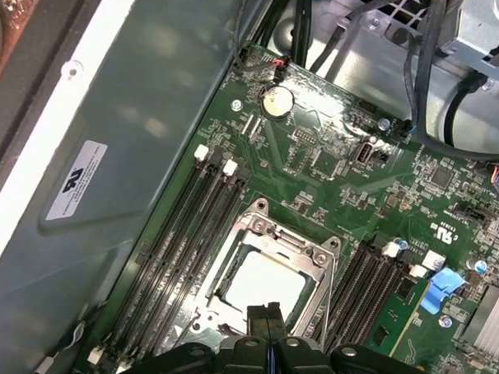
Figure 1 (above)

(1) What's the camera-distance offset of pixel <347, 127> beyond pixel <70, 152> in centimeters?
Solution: Something like 12.5 cm.
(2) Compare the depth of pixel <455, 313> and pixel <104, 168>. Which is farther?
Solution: Pixel <455, 313>, it's more distant.
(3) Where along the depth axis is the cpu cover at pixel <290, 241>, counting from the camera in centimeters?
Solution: Roughly 21.6 cm from the viewpoint.
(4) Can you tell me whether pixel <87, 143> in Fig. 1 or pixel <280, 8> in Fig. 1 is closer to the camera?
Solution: Pixel <87, 143> in Fig. 1, by the look of it.
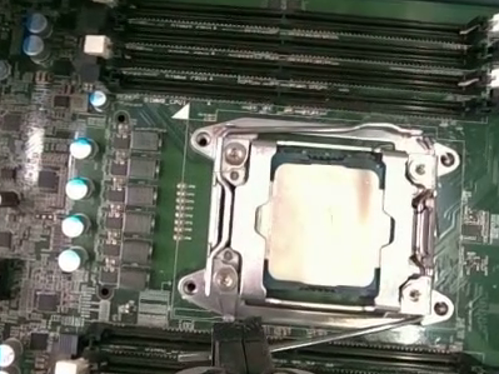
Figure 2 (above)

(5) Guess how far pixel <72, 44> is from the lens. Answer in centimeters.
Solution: Its depth is about 18.6 cm.
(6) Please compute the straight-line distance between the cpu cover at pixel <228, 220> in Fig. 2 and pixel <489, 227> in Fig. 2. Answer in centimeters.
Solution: Approximately 10.0 cm.
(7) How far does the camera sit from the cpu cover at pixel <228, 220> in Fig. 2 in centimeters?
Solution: Roughly 18.5 cm.
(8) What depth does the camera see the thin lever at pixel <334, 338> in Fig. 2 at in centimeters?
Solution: About 19.0 cm from the camera.
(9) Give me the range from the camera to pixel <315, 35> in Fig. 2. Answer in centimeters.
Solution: Looks like 19.1 cm.
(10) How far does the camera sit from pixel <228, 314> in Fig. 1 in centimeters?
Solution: Looks like 21.5 cm.
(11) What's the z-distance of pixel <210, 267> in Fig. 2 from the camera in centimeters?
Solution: I'd estimate 18.4 cm.
